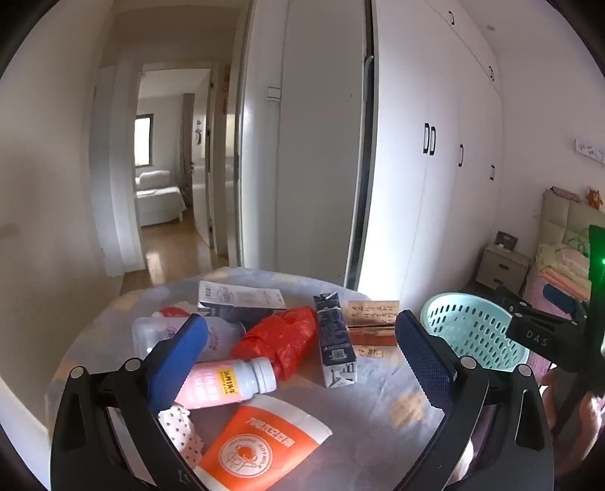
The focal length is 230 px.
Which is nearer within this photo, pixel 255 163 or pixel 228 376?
pixel 228 376

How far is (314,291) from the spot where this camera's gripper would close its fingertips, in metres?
0.311

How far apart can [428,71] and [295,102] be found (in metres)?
0.594

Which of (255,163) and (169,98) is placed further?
(169,98)

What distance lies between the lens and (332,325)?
276mm

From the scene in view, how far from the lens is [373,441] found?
0.581 ft

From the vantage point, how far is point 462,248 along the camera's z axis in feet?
4.532

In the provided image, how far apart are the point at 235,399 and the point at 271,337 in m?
0.082

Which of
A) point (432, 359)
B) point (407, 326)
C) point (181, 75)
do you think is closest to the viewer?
point (432, 359)

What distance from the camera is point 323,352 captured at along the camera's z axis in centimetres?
24.3

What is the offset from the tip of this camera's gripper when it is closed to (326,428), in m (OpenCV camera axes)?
(0.023, 0.130, 0.040)

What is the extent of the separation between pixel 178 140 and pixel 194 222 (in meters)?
2.253

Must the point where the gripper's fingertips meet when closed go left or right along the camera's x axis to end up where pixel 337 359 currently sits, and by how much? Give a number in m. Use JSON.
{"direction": "right", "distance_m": 0.038}

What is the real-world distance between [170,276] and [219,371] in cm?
215.8

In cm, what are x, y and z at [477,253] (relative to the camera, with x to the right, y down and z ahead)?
(158.3, 2.4, 168.6)

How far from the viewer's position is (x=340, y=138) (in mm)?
687

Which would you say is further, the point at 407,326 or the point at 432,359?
the point at 407,326

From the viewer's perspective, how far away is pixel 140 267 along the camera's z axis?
1999 millimetres

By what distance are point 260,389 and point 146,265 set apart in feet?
8.174

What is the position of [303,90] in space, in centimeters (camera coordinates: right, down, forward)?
(0.6, -66.8, 80.3)

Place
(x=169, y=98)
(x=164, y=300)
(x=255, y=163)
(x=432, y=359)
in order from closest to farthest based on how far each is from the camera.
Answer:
(x=432, y=359), (x=164, y=300), (x=255, y=163), (x=169, y=98)

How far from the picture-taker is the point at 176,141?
4108 mm

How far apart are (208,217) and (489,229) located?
2991 millimetres

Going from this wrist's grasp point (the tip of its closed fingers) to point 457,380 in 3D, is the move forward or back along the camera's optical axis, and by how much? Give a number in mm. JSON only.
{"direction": "back", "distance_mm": 73}

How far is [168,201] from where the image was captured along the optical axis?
10.522 ft

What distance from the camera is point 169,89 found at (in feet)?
10.331

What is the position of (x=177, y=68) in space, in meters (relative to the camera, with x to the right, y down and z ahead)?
(-1.274, -1.863, 1.573)
